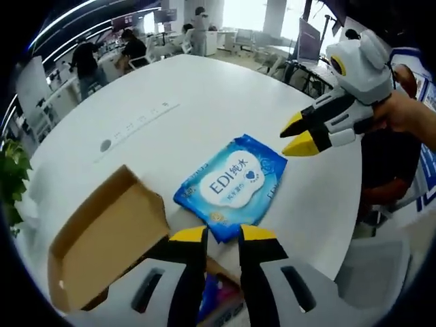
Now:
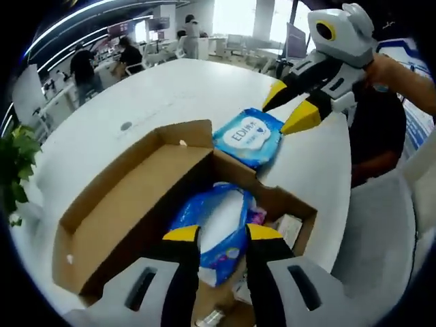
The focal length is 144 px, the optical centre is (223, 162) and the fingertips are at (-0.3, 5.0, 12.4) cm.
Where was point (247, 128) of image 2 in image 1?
[233, 172]
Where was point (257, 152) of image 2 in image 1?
[240, 212]
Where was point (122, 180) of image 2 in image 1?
[104, 213]
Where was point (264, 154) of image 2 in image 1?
[250, 215]
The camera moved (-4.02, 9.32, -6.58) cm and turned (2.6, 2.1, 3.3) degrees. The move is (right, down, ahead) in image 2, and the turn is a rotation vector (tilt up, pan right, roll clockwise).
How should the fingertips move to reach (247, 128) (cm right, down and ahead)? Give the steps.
Match in image 1: (233, 172)
Lens distortion: small
Without the rotation = (233, 172) rotated by (-2.6, -2.1, -3.3) degrees = (228, 178)
Shift in y = 178 - 128 = 50 px
Pixels from centre = 178 - 162 = 16 px
Depth = (focal length * move down - pixels from centre * move ahead) / shift = (144 * 9.32 - 16 * (-6.58)) / 50 = (1342.08 - (-105.28)) / 50 = 1447.36 / 50 = 28.9 cm
Right of the camera: about 5.0 cm
Down from the camera: about -7.0 cm
Offset = (right, down, depth) - fingertips = (5.0, -7.0, 28.9) - (-0.3, 5.0, 12.4) = (5.3, -12.0, 16.5) cm
Would closing now pinch that exact spot? no
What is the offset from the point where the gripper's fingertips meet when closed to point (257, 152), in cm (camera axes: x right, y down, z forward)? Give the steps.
Match in image 1: (240, 212)
Lens distortion: small
Without the rotation = (240, 212) rotated by (-2.6, -2.1, -3.3) degrees = (238, 218)
Shift in y = 218 - 152 = 66 px
Pixels from centre = 218 - 162 = 56 px
Depth = (focal length * move down - pixels from centre * move ahead) / shift = (144 * 9.32 - 56 * (-6.58)) / 66 = (1342.08 - (-368.48)) / 66 = 1710.56 / 66 = 25.9 cm
Right of the camera = (x - centre x) * depth / focal length = (257 - 223) * 25.9 / 144 = 6.1 cm
Down from the camera = (y - centre y) * depth / focal length = (152 - 162) * 25.9 / 144 = -1.8 cm
Offset = (right, down, depth) - fingertips = (6.1, -1.8, 25.9) - (-0.3, 5.0, 12.4) = (6.4, -6.8, 13.5) cm
Would closing now pinch that exact spot? no
